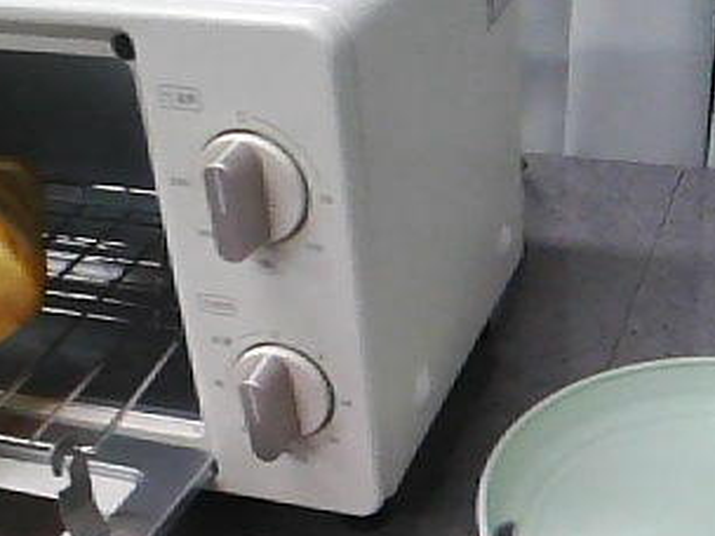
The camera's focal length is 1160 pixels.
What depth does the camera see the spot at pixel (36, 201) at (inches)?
18.8 in
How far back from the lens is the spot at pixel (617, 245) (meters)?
0.633 m
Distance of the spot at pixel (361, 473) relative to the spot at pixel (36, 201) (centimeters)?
17.8 cm
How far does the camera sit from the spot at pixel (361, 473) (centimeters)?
39.7 cm
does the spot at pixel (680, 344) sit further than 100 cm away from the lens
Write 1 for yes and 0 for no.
0
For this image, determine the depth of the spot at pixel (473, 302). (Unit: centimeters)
48.4 cm
